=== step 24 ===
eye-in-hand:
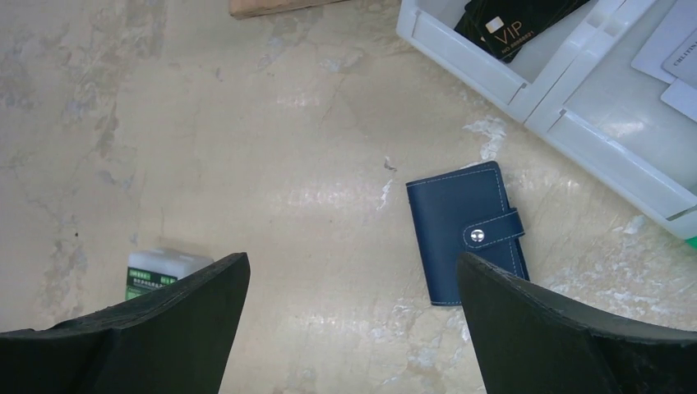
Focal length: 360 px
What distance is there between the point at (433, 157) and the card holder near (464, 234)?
Around 7.3 cm

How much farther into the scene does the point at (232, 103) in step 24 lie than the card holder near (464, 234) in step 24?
Around 11.4 cm

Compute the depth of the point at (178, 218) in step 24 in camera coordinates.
Around 41.7 cm

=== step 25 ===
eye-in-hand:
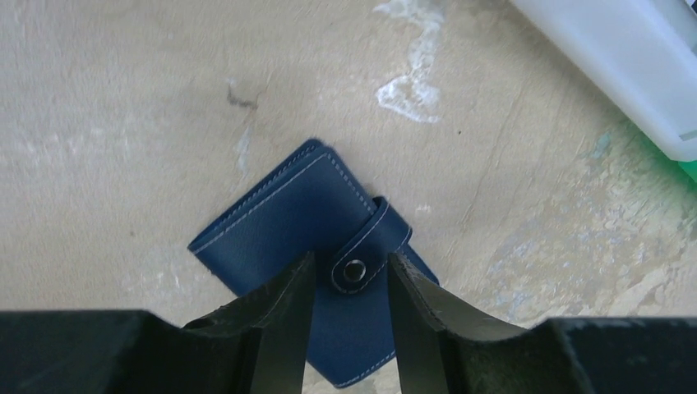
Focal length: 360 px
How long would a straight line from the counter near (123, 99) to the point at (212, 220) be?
Around 6.1 cm

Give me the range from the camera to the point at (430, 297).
Around 9.3 cm

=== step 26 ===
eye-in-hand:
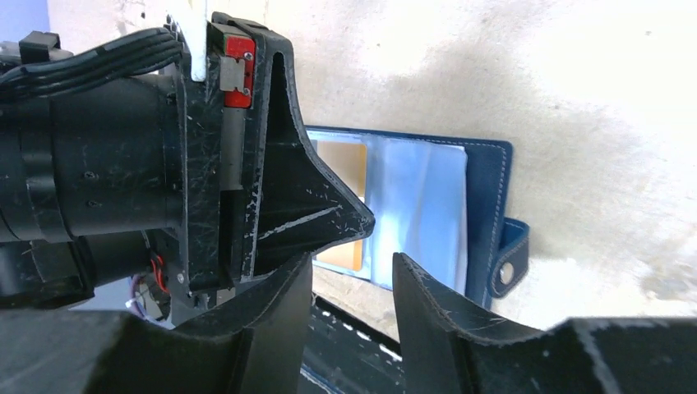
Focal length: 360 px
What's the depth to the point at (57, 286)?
Around 30.0 cm

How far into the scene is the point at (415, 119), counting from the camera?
Around 20.8 cm

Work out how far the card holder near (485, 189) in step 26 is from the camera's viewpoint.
Around 18.7 cm

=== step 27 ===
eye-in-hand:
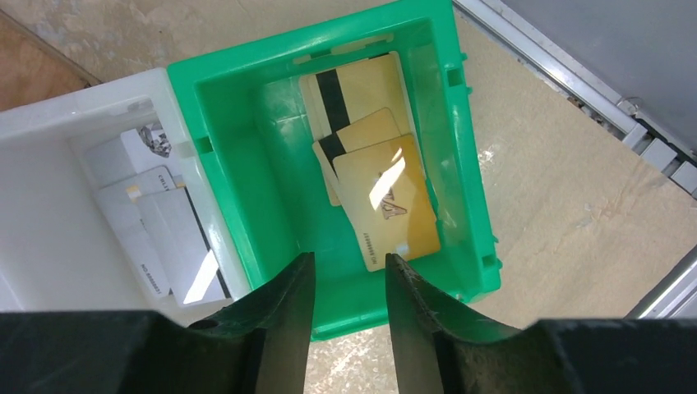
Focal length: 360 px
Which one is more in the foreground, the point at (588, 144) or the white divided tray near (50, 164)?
The white divided tray near (50, 164)

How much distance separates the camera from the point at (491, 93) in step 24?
Around 25.1 cm

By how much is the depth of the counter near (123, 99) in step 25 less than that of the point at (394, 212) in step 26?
7.0 cm

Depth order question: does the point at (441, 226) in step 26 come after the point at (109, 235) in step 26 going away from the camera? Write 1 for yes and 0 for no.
0

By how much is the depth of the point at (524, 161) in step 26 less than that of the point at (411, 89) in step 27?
3.6 cm

